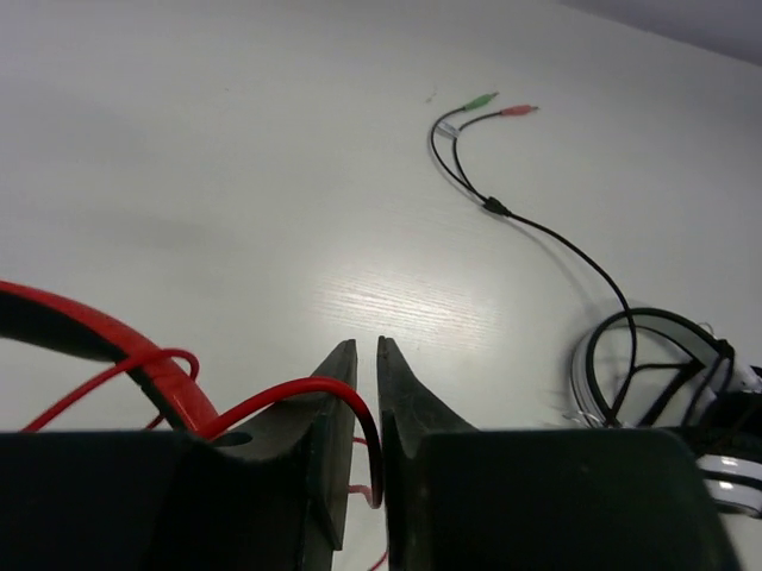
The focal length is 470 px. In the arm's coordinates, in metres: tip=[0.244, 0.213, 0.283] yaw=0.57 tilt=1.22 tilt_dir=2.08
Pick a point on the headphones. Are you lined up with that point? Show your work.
Headphones: pixel (720, 427)
Where the gripper would land if it went straight down: (326, 416)
Gap right in the picture ≈ 0.302 m
Gap up in the picture ≈ -0.015 m
Picture right, in the arm's axes = (cos(yaw), sin(yaw)) = (cos(0.57), sin(0.57)) = (0.842, 0.540)
Picture up, in the arm's axes = (-sin(yaw), cos(yaw)) = (-0.540, 0.842)
Move = gap right · picture right + gap up · picture up = 0.302 · (0.842, 0.540) + (-0.015) · (-0.540, 0.842) = (0.262, 0.150) m
New position = tip + move = (0.244, 0.213) + (0.262, 0.150) = (0.506, 0.363) m
Length of the move = √(0.262² + 0.150²) = 0.302 m
Lined up (within 0.02 m)? 0.302 ≥ 0.02, so no
